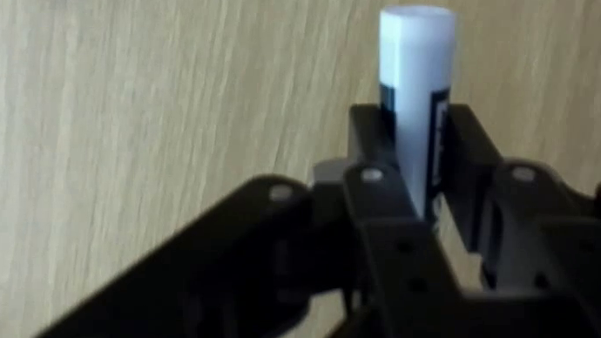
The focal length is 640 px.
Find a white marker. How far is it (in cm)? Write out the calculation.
Pixel: (416, 26)
Edges: (384, 113), (445, 115)
Size in pixels = sqrt((445 - 384)^2 + (115 - 113)^2) = 61 px
True size ≈ 1.5 cm
Depth = focal length * true size / size in pixels = 640 * 1.5 / 61 = 15.7 cm
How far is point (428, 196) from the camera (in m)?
0.16
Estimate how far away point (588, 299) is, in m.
0.09
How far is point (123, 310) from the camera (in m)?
0.09
